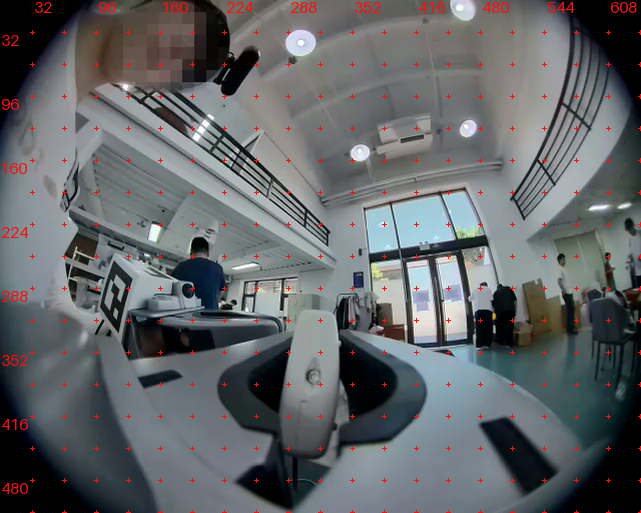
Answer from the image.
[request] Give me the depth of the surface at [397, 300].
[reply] Around 3.72 m
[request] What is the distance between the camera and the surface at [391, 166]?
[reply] Around 4.36 m
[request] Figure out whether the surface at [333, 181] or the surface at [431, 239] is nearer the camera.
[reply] The surface at [431, 239]
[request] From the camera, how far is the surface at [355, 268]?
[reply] Around 4.22 m
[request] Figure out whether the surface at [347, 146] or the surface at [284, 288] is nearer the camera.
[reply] The surface at [347, 146]
